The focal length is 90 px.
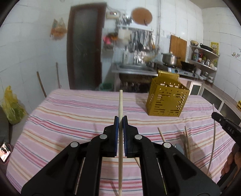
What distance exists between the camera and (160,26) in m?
1.193

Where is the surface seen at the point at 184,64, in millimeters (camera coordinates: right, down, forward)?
(1075, -522, 1231)

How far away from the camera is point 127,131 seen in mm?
82

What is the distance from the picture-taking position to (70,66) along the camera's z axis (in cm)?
146.0

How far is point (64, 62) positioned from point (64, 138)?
163.7 centimetres

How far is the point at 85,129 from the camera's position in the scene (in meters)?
0.257

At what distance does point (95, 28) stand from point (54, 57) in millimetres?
883

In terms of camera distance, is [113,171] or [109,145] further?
[113,171]

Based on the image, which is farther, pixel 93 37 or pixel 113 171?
pixel 93 37

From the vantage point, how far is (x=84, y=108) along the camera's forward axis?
0.346 metres

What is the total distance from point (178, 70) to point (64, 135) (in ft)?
4.575

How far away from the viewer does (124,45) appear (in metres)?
1.346

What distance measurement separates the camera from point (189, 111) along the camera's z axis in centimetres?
37.0

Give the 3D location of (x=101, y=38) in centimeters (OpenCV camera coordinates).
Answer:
(-30.8, -92.7, 128.2)

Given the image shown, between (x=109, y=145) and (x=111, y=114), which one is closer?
(x=109, y=145)

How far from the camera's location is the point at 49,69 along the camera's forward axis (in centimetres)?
118.5

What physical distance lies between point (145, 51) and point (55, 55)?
1.577 meters
